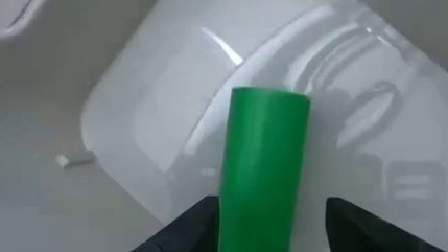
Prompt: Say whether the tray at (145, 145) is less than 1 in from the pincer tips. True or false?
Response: False.

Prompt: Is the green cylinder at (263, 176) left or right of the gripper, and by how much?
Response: Left by 0.1 in.

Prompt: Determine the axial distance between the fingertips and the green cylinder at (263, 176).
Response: 0.5 in.

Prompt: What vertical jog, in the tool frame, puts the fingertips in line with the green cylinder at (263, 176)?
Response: Up by 0.3 in.

